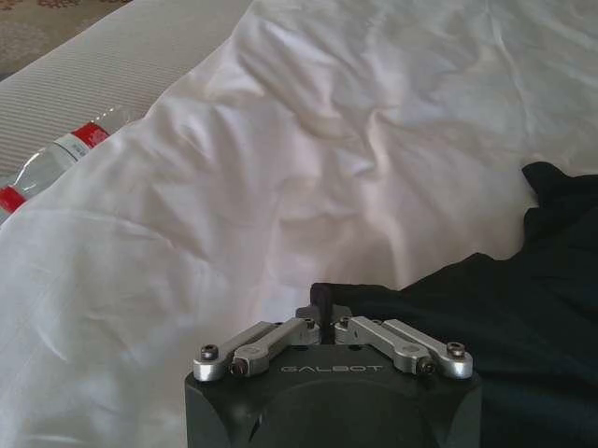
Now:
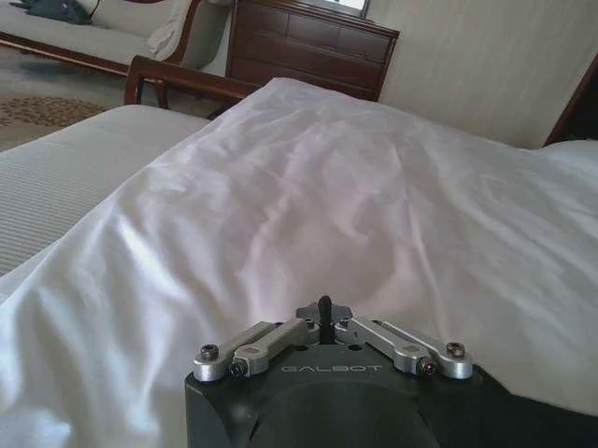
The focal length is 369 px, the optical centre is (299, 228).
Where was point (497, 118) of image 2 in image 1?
out of view
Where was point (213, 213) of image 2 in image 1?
[332, 19]
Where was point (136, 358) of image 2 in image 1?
[314, 90]
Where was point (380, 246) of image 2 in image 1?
[467, 43]
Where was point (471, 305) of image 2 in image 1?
[543, 79]
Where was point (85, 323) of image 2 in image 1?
[276, 73]
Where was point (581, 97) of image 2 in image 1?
out of view
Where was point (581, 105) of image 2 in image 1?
out of view
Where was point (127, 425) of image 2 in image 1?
[322, 115]
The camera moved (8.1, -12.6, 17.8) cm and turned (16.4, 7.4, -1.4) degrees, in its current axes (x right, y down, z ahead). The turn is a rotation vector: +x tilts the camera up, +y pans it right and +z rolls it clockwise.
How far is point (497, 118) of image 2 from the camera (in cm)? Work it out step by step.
Same point in image 1: out of view, so can't triangulate
Depth by eye ≈ 300.9 cm
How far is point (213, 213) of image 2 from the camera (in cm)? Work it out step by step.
Same point in image 1: (332, 19)
Lens distortion: small
Without the rotation = (332, 19) rotated by (-16.4, -7.4, 1.4) degrees = (286, 143)
Disparity in x = 286 - 213 = 73 px
Pixels from centre = 286 - 299 = -13 px
Depth = (focal length * move right - pixels from centre * move ahead) / disparity = (369 * 8.1 - (-13) * 17.8) / 73 = (2988.9 - (-231.4)) / 73 = 3220.3 / 73 = 44.1 cm
